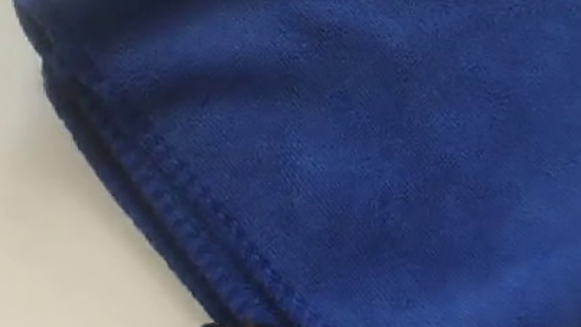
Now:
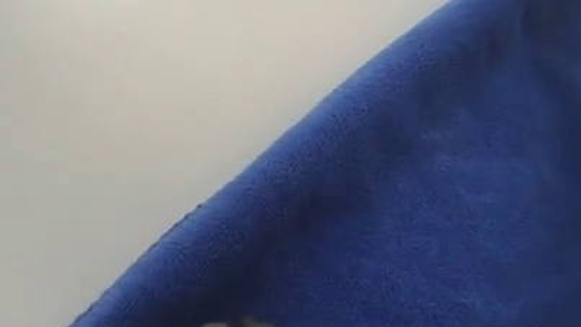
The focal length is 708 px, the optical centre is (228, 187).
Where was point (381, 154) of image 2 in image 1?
out of view
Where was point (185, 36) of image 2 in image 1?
out of view
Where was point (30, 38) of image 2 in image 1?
out of view
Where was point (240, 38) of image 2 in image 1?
out of view
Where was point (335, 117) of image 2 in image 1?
out of view
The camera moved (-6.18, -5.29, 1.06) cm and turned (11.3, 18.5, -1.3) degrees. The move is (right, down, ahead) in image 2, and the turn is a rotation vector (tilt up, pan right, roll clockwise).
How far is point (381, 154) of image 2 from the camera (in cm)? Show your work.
In image 1: out of view, so can't triangulate
Estimated depth ≈ 22.0 cm
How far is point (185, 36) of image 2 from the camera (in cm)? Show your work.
In image 1: out of view, so can't triangulate
Estimated depth ≈ 23.7 cm
